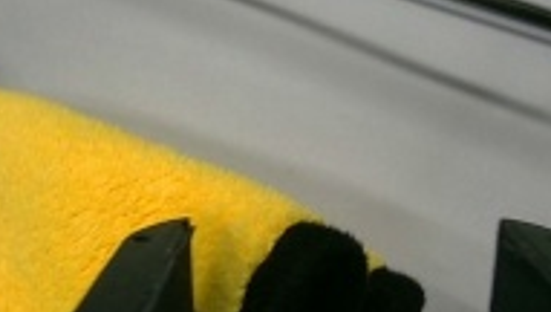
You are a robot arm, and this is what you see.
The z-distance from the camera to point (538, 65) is 15.4 cm.
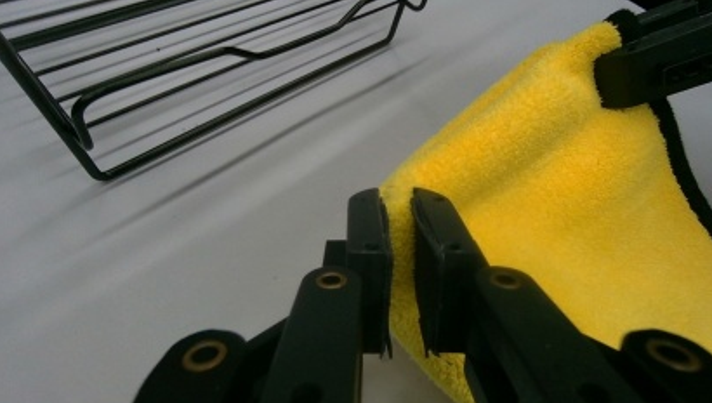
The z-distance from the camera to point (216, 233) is 16.5 cm.
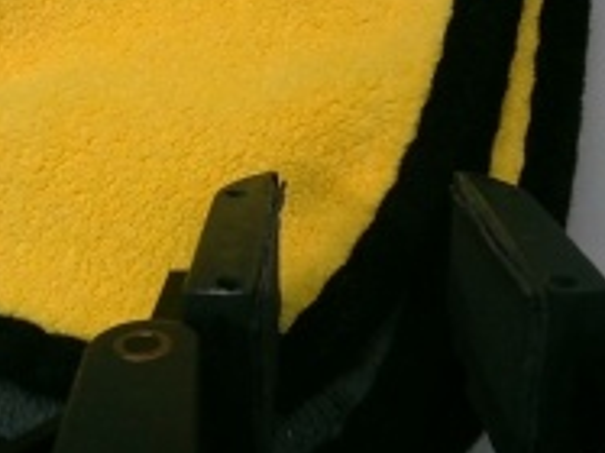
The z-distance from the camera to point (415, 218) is 11.4 cm.
